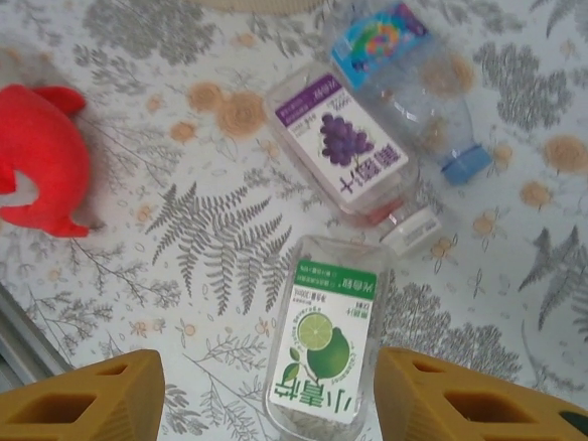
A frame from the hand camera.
**Question:** If the gripper visits the red fish and then comes home, is the outward part of the trip rightward as seen from the wrist camera?
**Answer:** no

**Question:** Moving the lime bottle at (x=318, y=389) only sideways to close the gap with the red fish, does it go left or right?
**Answer:** left

